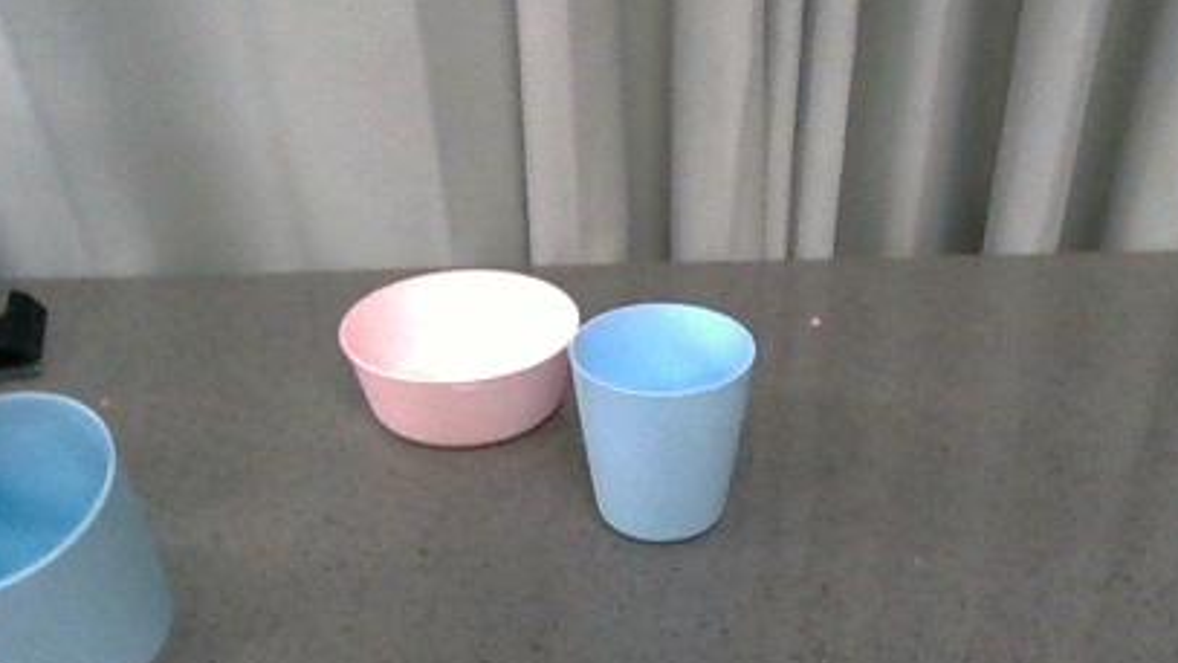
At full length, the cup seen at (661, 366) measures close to 103 millimeters.
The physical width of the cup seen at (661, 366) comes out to 65 millimeters.
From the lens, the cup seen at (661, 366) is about 510 millimeters away.
